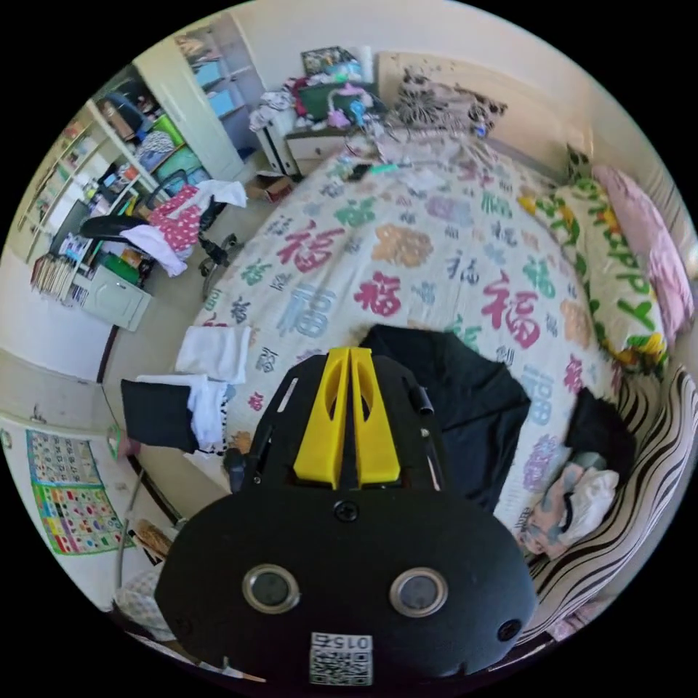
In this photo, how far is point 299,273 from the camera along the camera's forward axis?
0.456 metres

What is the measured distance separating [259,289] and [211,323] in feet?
0.514

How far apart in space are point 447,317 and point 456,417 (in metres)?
0.195

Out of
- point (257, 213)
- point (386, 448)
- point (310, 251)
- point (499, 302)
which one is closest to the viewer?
point (386, 448)

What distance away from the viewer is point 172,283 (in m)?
1.090

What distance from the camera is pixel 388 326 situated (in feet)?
1.286

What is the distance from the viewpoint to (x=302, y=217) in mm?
519

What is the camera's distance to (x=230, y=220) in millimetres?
1108

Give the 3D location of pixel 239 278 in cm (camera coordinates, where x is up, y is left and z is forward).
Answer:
(20.4, 30.0, 48.5)

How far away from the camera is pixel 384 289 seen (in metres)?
0.415

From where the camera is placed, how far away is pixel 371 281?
423 mm

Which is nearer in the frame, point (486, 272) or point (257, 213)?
point (486, 272)

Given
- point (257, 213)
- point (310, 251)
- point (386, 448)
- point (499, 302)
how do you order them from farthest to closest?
1. point (257, 213)
2. point (310, 251)
3. point (499, 302)
4. point (386, 448)

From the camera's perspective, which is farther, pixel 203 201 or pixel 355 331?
pixel 203 201

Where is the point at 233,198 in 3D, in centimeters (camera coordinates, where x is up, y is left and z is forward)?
(57.1, 43.2, 55.0)

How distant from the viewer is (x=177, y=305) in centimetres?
102.6

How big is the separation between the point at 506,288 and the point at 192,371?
0.766 m

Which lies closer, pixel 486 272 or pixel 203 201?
pixel 486 272

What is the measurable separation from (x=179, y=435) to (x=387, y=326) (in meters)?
0.460

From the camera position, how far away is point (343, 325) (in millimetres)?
406

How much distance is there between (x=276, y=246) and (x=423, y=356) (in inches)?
18.68

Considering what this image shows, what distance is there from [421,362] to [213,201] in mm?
824

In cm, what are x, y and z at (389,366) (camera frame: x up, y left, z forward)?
(-0.6, -1.9, 10.1)
